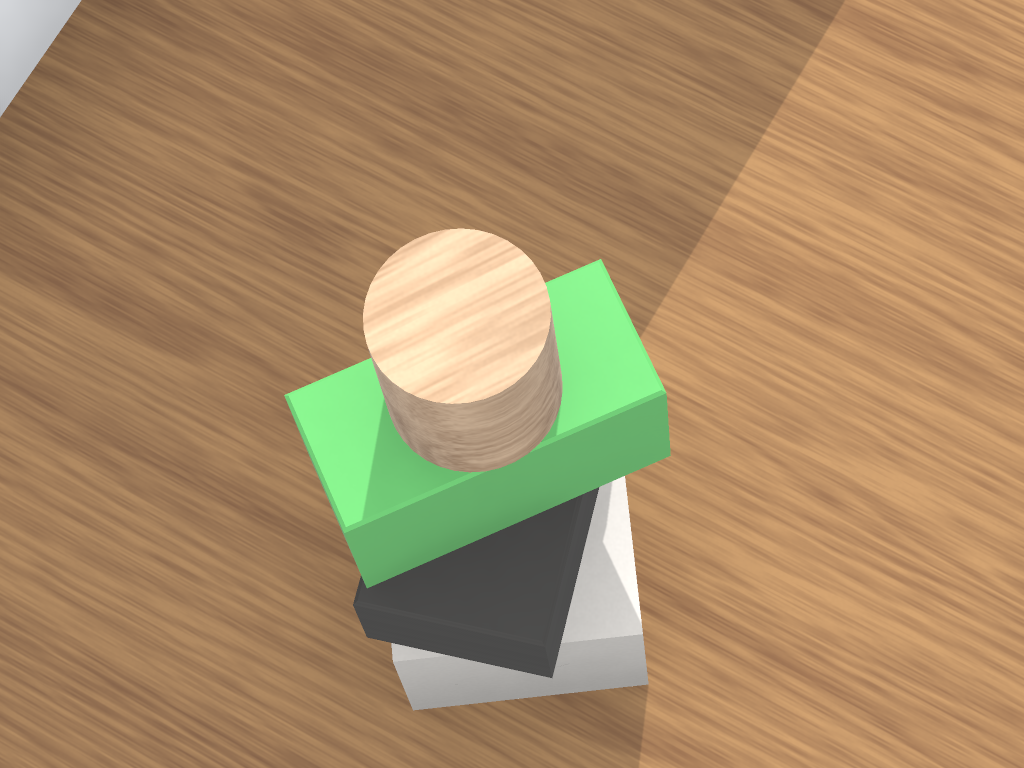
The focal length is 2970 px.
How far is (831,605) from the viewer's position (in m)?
0.605

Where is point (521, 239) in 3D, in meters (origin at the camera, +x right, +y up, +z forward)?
(0.002, 0.031, 0.638)

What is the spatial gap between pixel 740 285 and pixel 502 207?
0.054 meters

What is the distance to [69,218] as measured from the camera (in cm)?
64.7

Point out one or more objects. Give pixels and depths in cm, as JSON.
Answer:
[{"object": "block", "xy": [459, 508], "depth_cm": 53.0}]

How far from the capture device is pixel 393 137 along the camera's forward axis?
0.649 meters

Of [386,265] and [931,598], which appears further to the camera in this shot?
[931,598]

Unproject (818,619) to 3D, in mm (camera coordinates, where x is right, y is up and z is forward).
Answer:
(62, -48, 604)

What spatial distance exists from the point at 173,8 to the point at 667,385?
0.143 meters

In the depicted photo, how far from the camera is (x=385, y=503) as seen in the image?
1.696ft

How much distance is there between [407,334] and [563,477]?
0.060 meters

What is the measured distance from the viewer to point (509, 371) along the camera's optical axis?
1.597 feet

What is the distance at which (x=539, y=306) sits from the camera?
0.490m

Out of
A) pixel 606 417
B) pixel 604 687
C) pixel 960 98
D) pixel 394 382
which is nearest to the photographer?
pixel 394 382

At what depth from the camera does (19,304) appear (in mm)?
641

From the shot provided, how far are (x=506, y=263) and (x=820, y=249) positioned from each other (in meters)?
0.154

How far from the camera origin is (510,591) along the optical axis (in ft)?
1.793

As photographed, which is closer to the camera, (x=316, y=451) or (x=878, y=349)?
(x=316, y=451)
